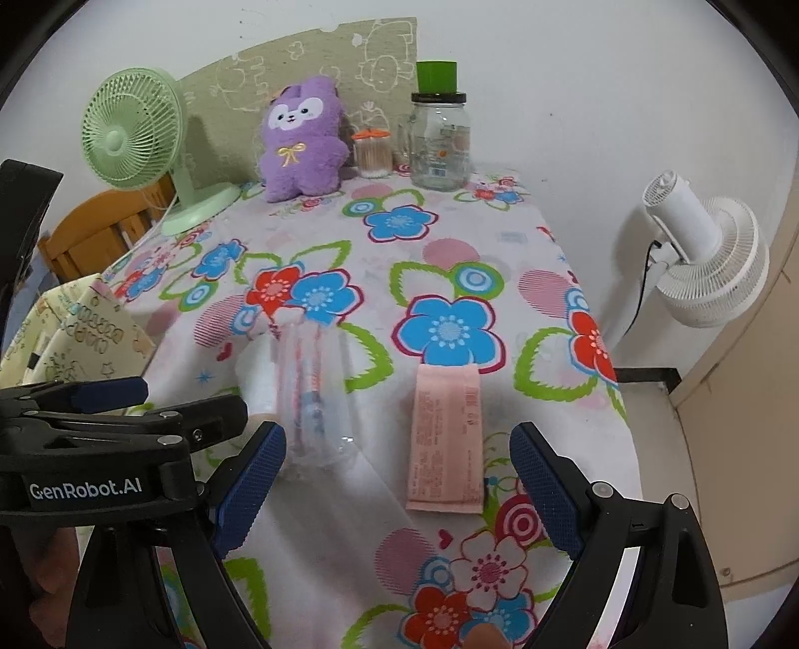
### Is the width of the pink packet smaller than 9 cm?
Yes

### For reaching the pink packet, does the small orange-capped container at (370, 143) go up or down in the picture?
down

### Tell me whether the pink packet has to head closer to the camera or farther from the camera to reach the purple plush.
farther

